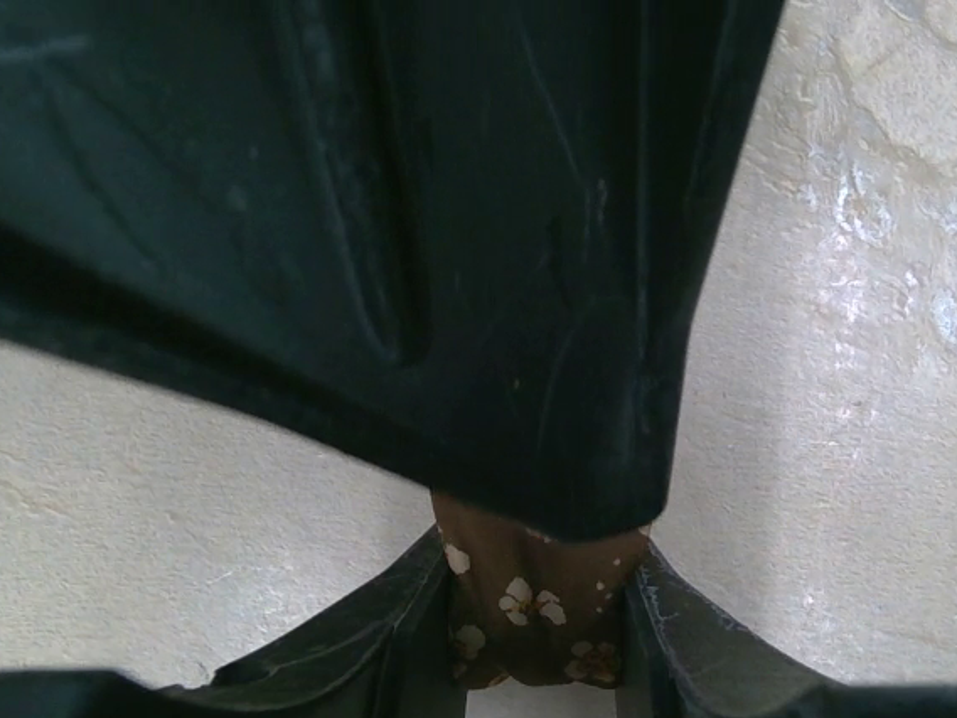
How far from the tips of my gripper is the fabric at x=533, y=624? 1.3 in
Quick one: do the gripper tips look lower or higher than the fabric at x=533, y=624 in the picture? higher
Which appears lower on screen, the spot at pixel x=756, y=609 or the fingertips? the spot at pixel x=756, y=609
